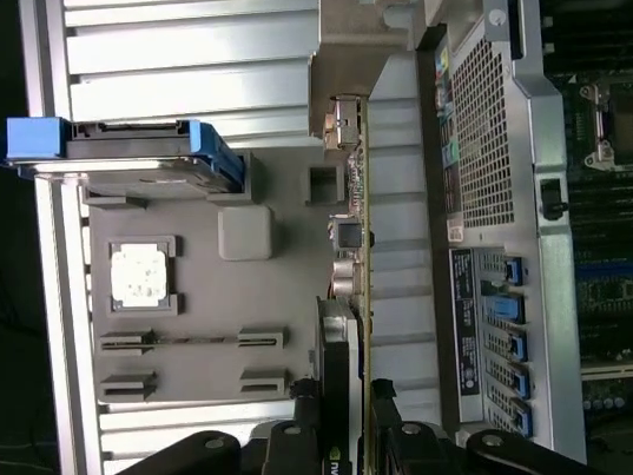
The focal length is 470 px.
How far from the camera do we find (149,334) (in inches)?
14.79

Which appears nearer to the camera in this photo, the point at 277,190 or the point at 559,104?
the point at 559,104

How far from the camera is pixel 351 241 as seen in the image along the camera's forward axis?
0.494 feet

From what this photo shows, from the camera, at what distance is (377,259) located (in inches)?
15.37

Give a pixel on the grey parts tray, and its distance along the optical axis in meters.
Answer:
(291, 219), 0.388 meters

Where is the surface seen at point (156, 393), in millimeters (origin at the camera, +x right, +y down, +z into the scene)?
(-134, 130, 384)

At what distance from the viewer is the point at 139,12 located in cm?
39.7

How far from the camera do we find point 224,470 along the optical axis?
0.304 feet

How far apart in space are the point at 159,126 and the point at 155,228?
0.540ft

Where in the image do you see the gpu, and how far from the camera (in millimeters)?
[342,344], 138 millimeters

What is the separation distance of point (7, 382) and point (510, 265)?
1.39m

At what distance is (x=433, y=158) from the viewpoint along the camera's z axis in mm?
373

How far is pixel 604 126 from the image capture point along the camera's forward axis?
36.6 centimetres

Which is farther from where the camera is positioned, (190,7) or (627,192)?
(190,7)

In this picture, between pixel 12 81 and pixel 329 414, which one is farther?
pixel 12 81

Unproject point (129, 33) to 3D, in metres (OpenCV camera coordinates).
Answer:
(-0.158, -0.171, 0.397)

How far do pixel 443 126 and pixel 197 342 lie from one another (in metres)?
0.26

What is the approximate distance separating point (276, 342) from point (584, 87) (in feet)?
1.05

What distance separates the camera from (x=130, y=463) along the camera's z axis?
0.39 meters
